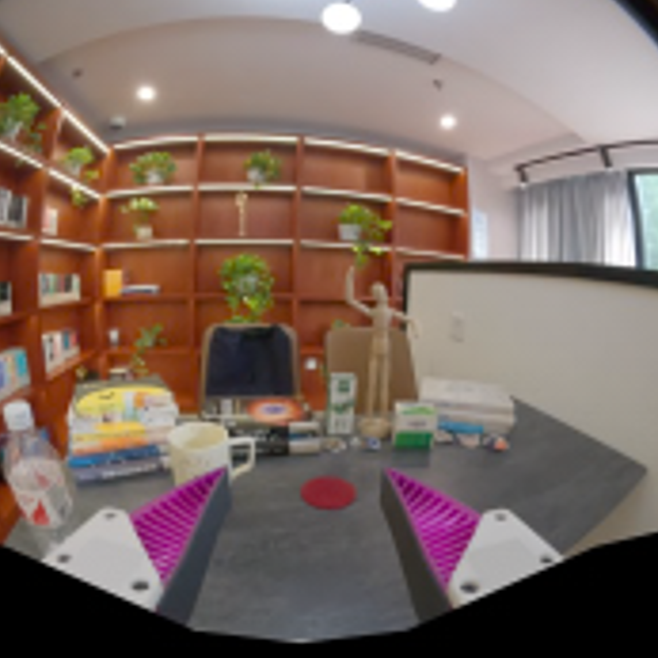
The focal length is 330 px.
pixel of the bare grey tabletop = 302,572
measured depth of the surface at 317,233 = 2.67 m
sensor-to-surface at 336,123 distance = 2.38 m
